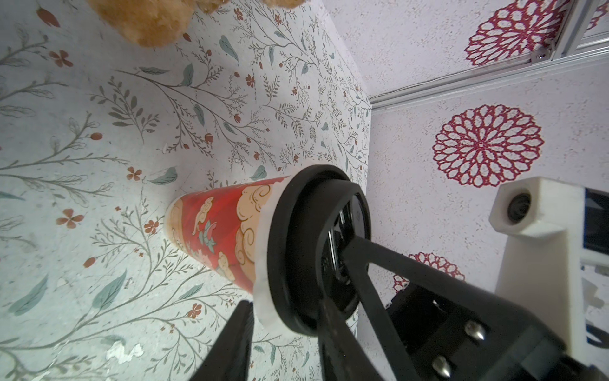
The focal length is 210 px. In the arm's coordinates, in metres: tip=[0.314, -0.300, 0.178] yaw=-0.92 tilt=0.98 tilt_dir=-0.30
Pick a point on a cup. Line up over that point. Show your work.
Cup: pixel (214, 230)
Spot straight below the gripper: (150, 248)
Gap right in the image ≈ 0.007 m
Gap up in the image ≈ 0.025 m
Image right, in the arm's axes = (cos(yaw), sin(yaw)) = (cos(-0.92), sin(-0.92)) = (0.606, -0.796)
Image up, in the arm's axes = (-sin(yaw), cos(yaw)) = (0.796, 0.606)
Move = gap right × image right + gap up × image up = 0.007 × (0.606, -0.796) + 0.025 × (0.796, 0.606) = (0.024, 0.010) m
Goal = tip + move = (0.314, -0.300) + (0.024, 0.010) = (0.338, -0.290) m
Length of the move = √(0.024² + 0.010²) = 0.026 m
Lined up to begin with (within 0.02 m)? 0.026 ≥ 0.02, so no
